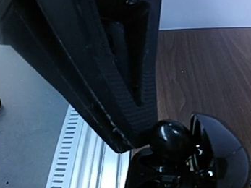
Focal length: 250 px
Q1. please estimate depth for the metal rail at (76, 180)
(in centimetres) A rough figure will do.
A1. 36 cm

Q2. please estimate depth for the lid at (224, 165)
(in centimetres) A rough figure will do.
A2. 8 cm

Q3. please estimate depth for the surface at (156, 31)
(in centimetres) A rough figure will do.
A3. 11 cm

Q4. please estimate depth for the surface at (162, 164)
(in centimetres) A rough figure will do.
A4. 9 cm

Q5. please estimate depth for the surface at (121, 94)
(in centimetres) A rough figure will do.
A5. 9 cm

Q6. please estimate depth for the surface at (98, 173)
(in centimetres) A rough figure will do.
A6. 36 cm

